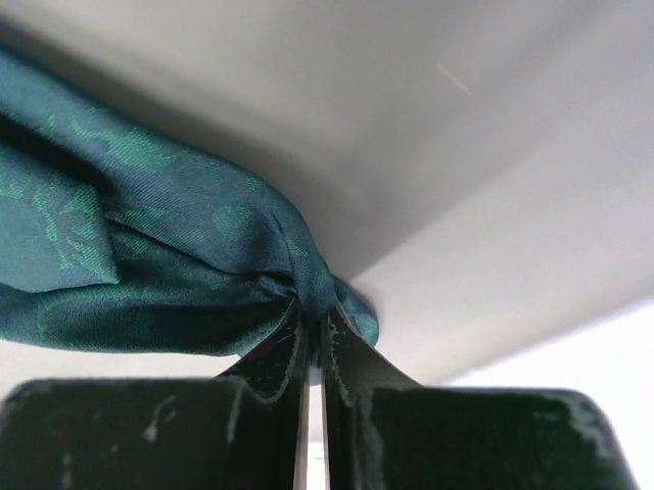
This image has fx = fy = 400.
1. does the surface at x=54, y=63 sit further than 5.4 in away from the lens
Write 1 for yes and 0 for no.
0
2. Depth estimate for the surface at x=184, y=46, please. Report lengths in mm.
74 mm
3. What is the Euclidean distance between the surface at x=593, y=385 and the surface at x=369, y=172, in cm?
20.0 cm
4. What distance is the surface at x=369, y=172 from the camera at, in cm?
10.5 cm
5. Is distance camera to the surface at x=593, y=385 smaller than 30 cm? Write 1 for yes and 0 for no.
1
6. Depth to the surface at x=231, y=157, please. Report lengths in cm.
9.6 cm
